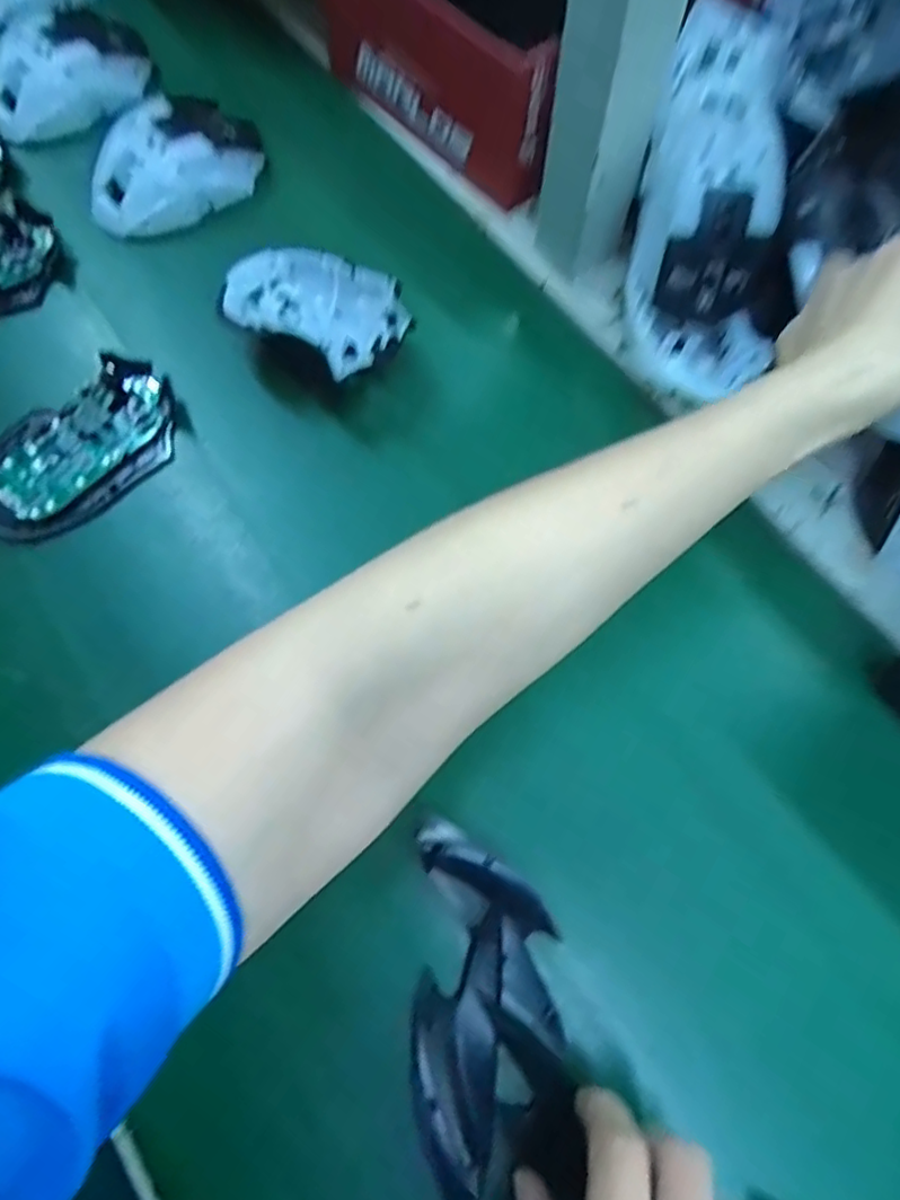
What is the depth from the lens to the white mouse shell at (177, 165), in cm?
42.3
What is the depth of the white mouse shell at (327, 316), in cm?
37.9
